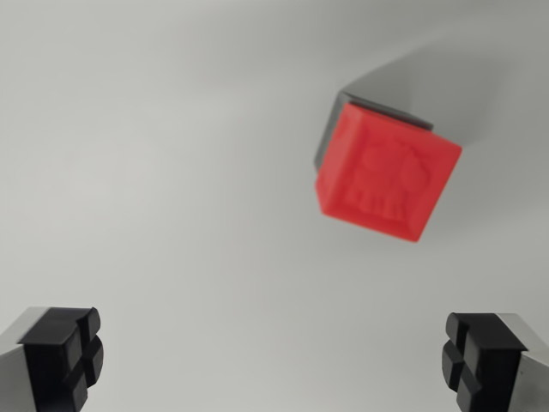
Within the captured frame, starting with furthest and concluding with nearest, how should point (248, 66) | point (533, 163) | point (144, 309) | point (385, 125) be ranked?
1. point (144, 309)
2. point (533, 163)
3. point (248, 66)
4. point (385, 125)

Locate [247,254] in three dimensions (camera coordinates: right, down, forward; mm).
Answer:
(-26, 38, 348)

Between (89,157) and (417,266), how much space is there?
26.7cm

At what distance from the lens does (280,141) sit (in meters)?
0.320

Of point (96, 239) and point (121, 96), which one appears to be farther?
point (96, 239)

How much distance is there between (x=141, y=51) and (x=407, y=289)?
0.895 ft

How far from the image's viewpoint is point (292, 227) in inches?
13.42

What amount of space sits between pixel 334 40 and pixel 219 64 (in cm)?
8.1

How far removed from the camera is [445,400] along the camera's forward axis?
1.300ft

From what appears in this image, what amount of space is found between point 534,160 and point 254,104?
0.212 m

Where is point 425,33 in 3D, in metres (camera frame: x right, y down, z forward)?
(0.098, -0.119, 0.298)

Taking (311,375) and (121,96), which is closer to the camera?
(121,96)

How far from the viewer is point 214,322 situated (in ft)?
1.206

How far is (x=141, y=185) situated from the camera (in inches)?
12.99

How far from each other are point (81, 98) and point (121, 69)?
36 millimetres

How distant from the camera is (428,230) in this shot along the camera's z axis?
34.3 cm

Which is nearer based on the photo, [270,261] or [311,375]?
[270,261]

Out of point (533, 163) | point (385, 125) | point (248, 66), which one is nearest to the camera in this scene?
point (385, 125)

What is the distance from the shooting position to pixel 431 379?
389 millimetres

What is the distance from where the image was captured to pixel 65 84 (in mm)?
307

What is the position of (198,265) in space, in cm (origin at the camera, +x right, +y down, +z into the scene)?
(-6.6, 4.7, 35.1)

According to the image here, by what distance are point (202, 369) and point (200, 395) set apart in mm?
27

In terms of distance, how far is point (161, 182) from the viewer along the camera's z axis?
329 mm
